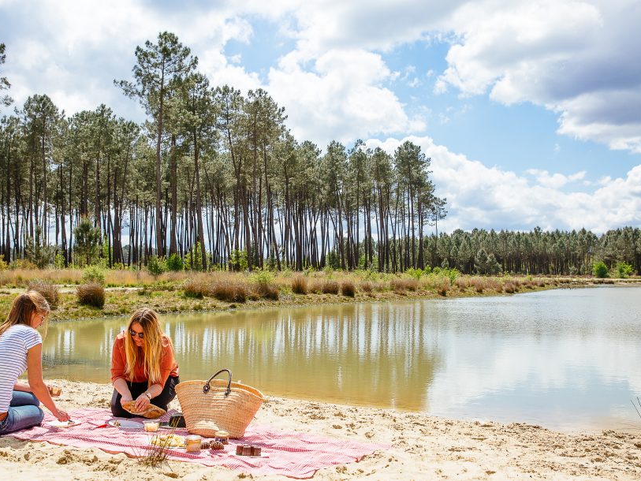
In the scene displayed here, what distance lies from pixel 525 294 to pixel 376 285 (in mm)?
17131

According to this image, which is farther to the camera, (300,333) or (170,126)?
(170,126)

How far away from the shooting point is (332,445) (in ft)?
16.8

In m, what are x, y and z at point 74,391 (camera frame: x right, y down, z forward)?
(-3.51, 2.15, 7.52)

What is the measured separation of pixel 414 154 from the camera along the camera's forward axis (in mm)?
55458

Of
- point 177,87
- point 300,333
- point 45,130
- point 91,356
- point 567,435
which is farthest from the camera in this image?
point 45,130

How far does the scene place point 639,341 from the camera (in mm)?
14824

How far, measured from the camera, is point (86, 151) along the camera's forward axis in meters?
41.7

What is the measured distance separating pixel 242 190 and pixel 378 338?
109 feet

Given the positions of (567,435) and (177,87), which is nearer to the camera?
(567,435)

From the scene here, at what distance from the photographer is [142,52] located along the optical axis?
31681 millimetres

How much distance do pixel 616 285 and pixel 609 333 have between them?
204ft

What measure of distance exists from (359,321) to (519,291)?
109 ft

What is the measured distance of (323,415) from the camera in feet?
21.8

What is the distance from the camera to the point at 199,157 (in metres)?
37.0

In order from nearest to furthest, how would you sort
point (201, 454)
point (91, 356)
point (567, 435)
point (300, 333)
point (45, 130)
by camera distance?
point (201, 454), point (567, 435), point (91, 356), point (300, 333), point (45, 130)

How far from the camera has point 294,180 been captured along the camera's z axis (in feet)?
165

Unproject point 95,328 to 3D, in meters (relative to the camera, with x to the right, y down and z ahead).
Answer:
(-6.70, 2.62, 15.76)

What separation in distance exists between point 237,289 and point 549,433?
19219 millimetres

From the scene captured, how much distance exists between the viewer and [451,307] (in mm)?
27251

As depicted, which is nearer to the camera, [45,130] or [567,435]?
[567,435]

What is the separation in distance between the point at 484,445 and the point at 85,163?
1770 inches

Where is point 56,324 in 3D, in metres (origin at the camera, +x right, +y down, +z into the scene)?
(-8.32, 2.64, 16.59)
